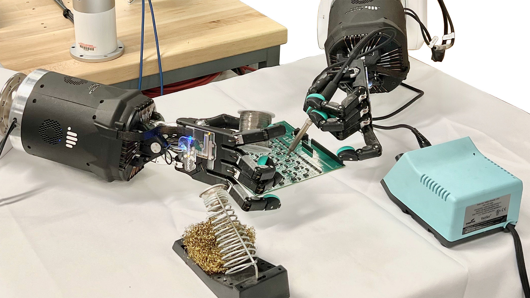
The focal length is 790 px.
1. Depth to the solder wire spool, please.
1.24 m.
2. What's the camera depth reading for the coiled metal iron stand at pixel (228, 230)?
1.12 m.
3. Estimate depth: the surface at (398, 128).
1.47 m.
